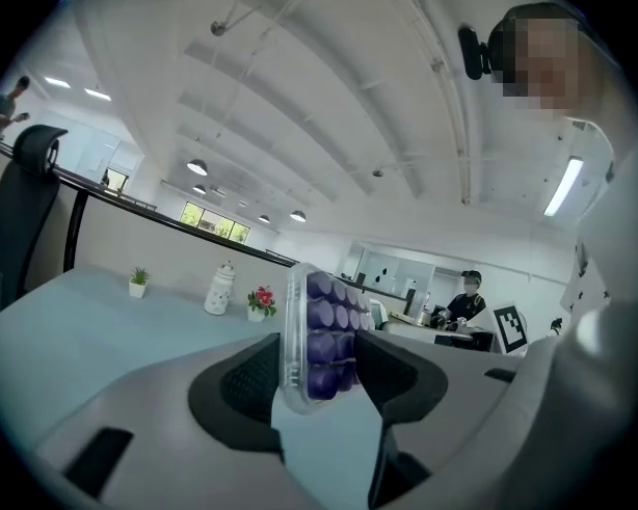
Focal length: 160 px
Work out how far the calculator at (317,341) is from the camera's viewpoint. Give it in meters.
0.08 meters
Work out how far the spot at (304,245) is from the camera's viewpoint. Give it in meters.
5.76 meters
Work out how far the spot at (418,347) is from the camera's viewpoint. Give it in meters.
0.06 meters
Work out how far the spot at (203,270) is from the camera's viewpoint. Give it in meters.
0.54 meters
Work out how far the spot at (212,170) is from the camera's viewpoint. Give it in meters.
4.25 meters
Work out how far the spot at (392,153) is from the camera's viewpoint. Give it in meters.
2.53 meters
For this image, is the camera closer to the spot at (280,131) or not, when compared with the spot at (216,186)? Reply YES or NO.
YES
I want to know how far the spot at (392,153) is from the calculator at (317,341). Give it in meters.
3.44 meters
